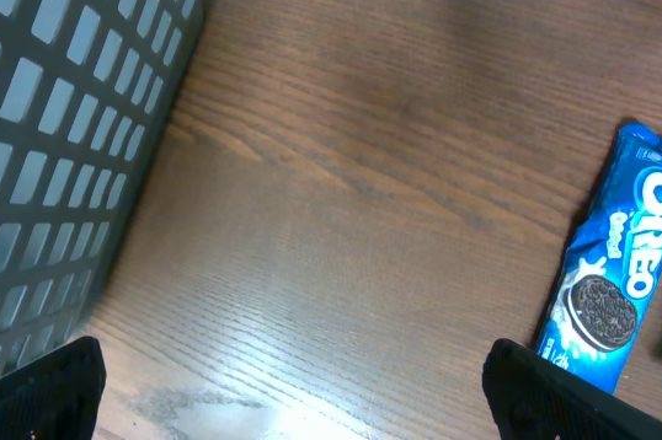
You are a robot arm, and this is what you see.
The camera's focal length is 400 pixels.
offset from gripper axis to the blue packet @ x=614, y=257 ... Right 21.3 cm, down 6.5 cm.
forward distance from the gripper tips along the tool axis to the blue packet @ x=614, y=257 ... 15.2 cm.
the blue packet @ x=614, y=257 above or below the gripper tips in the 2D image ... Above.
